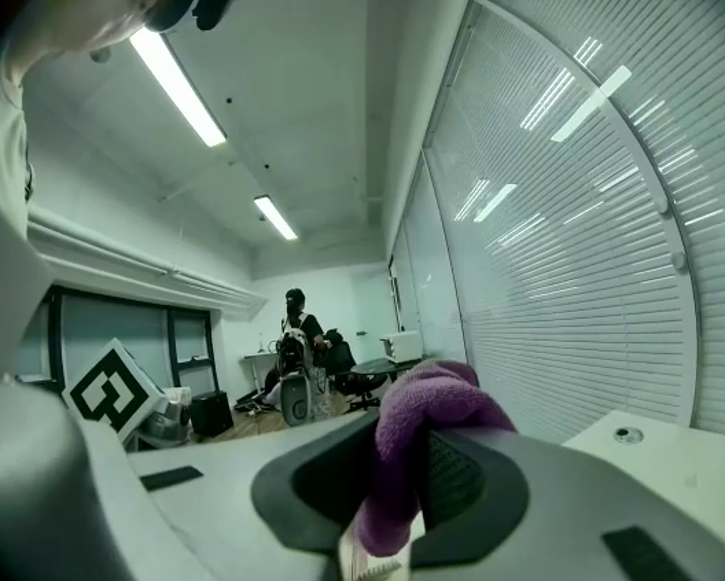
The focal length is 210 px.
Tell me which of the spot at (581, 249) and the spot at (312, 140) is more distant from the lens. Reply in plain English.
Of the spot at (581, 249) and the spot at (312, 140), the one with the larger depth is the spot at (312, 140).

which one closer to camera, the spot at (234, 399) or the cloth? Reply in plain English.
From the camera's viewpoint, the closer of the spot at (234, 399) and the cloth is the cloth.

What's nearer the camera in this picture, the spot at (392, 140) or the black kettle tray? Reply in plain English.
I don't see the black kettle tray anywhere in the frame.

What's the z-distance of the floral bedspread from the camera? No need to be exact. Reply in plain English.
The camera can't see the floral bedspread from here.

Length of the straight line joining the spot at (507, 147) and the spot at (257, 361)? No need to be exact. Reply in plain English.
Taking depth into account, the spot at (507, 147) and the spot at (257, 361) are 487 cm apart.

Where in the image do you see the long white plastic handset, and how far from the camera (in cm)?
This photo doesn't show any long white plastic handset.

